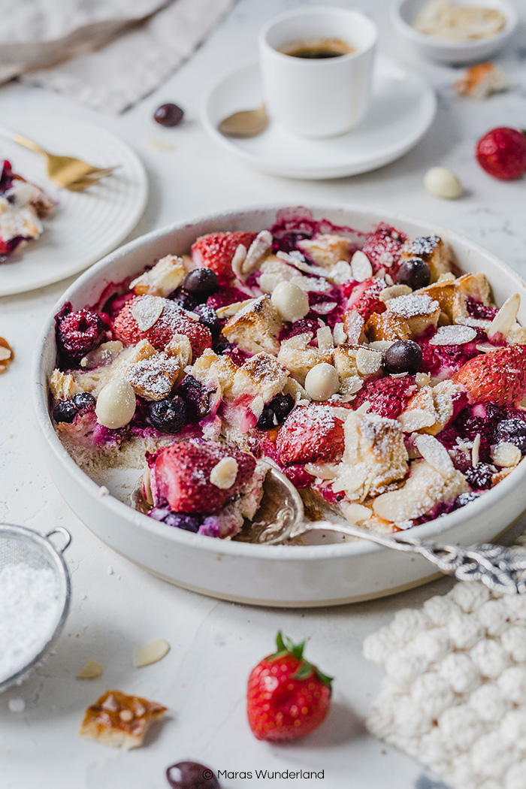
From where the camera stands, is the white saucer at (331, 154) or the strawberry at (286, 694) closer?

The strawberry.

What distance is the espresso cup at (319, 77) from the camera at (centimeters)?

Approx. 59.6 cm.

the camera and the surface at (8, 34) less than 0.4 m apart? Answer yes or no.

No.

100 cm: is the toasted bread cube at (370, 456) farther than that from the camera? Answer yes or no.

No.

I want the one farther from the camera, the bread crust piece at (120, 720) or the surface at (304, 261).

The surface at (304, 261).

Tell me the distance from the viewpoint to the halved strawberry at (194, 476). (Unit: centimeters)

Approx. 41.1 cm.

